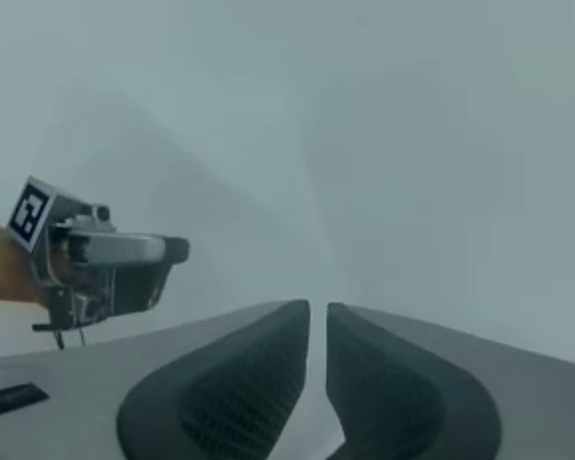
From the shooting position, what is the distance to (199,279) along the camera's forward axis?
0.917m

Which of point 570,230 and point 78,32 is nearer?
point 570,230

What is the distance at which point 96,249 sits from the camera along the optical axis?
0.971 ft

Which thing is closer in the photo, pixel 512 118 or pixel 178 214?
pixel 512 118

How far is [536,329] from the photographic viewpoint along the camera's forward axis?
2.139ft

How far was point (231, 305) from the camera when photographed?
0.953 metres

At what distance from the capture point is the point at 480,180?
641 millimetres

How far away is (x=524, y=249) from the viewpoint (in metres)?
0.618

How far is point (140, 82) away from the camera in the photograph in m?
0.845

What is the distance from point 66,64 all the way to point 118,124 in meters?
0.256

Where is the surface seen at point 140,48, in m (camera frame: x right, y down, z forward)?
(-0.516, -0.577, 0.843)

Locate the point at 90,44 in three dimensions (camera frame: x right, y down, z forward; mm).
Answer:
(-653, -545, 756)

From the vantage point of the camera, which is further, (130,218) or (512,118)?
(130,218)

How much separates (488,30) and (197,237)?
3.154ft

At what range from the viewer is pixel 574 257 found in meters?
0.532

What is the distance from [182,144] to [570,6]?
108.9 centimetres

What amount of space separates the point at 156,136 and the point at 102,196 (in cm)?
24.2

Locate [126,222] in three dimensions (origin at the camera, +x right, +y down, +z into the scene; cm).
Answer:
(-45.3, -0.7, 81.8)

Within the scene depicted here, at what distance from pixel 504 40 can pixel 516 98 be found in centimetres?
13.4

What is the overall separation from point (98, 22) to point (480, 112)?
118.7 centimetres

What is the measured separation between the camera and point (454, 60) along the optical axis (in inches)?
22.39
